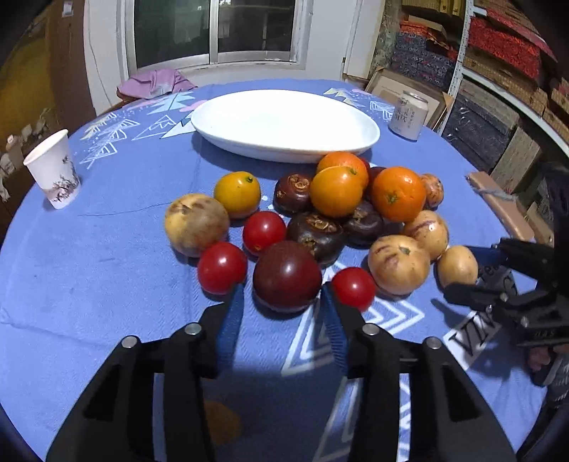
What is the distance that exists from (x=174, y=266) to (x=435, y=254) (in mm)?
203

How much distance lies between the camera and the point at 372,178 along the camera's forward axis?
0.18 m

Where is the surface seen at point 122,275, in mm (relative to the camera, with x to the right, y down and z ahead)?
(-120, 31, 131)

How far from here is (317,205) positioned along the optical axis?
15.3cm

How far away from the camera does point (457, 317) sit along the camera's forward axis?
0.407ft

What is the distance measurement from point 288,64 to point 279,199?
1.43m

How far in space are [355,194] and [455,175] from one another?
29.4cm

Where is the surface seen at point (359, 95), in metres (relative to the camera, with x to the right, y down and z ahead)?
(0.219, -0.385, 0.492)

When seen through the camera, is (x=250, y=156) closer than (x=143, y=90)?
Yes

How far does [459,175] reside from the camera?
0.28 metres

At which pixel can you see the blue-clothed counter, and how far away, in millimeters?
(107, 270), 131 millimeters

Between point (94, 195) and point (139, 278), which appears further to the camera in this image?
point (94, 195)

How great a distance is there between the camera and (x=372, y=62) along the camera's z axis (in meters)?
1.13

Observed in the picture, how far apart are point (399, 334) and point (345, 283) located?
59mm

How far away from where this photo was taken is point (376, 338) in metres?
0.07

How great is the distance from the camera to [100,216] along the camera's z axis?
16.6cm

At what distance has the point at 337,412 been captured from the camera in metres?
0.09

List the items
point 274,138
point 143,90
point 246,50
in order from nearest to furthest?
point 274,138, point 143,90, point 246,50
